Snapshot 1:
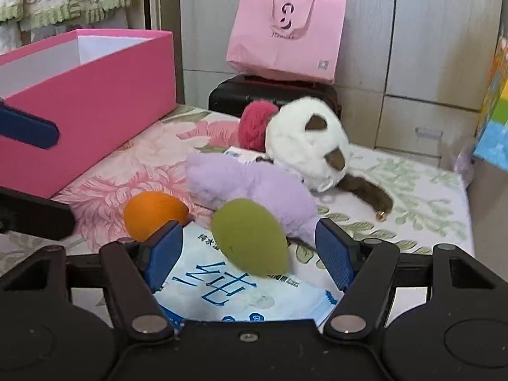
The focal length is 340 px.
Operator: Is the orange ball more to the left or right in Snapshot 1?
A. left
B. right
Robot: A. left
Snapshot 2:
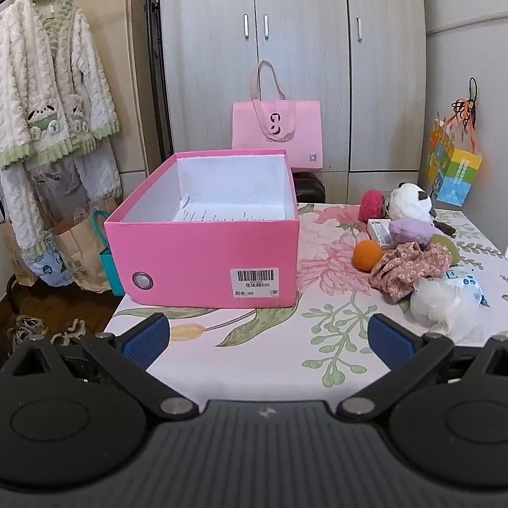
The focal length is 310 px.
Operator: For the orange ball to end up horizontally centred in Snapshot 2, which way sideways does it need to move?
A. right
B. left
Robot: B. left
